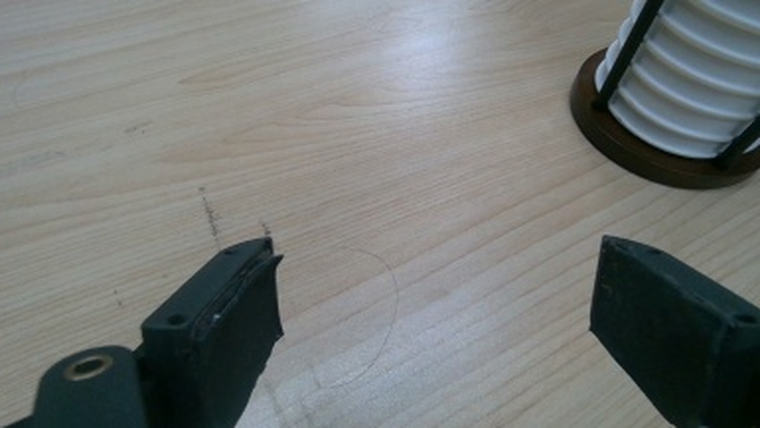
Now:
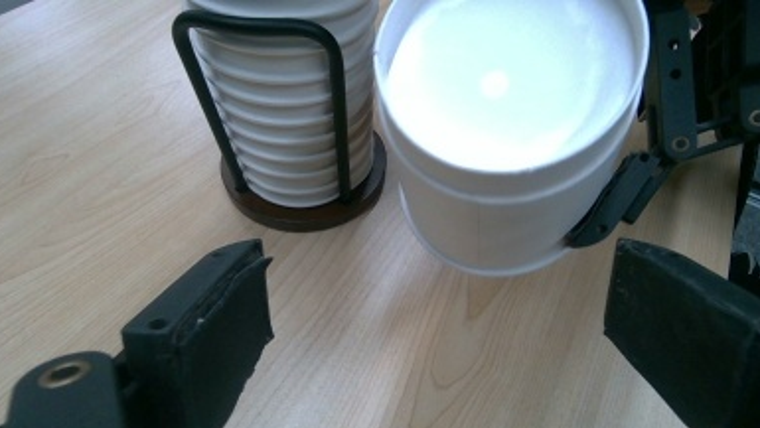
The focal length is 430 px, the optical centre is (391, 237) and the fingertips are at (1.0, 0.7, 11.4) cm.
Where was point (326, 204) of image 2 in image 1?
[695, 159]
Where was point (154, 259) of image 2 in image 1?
[485, 141]
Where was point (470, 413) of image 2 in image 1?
out of view
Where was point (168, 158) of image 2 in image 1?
[514, 55]
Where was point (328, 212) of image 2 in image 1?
[692, 169]
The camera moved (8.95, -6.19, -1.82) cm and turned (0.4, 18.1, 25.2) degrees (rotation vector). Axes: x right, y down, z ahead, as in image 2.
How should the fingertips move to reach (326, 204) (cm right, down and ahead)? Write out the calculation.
Match in image 1: (695, 159)
Lens distortion: small
Corrected for the turn = (695, 159) rotated by (-0.4, -18.1, -25.2) degrees = (477, 94)
Shift in x = 477 - 326 = 151 px
Pixels from centre = 477 - 391 = 86 px
Depth = (focal length * move right - pixels from centre * move ahead) / shift = (430 * 8.95 - 86 * (-1.82)) / 151 = (3848.5 - (-156.52)) / 151 = 4005.02 / 151 = 26.5 cm
Right of the camera = (x - centre x) * depth / focal length = (326 - 391) * 26.5 / 430 = -4.0 cm
Down from the camera = (y - centre y) * depth / focal length = (204 - 237) * 26.5 / 430 = -2.0 cm
From the fingertips = (right, down, depth) - fingertips = (-4.0, -2.0, 26.5) - (1.0, 0.7, 11.4) = (-5.0, -2.7, 15.1) cm
Would the fingertips close on that exact spot? no
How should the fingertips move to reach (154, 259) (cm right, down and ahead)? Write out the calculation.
Match in image 1: (485, 141)
Lens distortion: small
Corrected for the turn = (485, 141) rotated by (-0.4, -18.1, -25.2) degrees = (303, 143)
Shift in x = 303 - 154 = 149 px
Pixels from centre = 303 - 391 = -88 px
Depth = (focal length * move right - pixels from centre * move ahead) / shift = (430 * 8.95 - (-88) * (-1.82)) / 149 = (3848.5 - 160.16) / 149 = 3688.34 / 149 = 24.8 cm
Right of the camera = (x - centre x) * depth / focal length = (154 - 391) * 24.8 / 430 = -13.7 cm
Down from the camera = (y - centre y) * depth / focal length = (259 - 237) * 24.8 / 430 = 1.3 cm
From the fingertips = (right, down, depth) - fingertips = (-13.7, 1.3, 24.8) - (1.0, 0.7, 11.4) = (-14.7, 0.6, 13.4) cm
Would the fingertips close on that exact spot? no
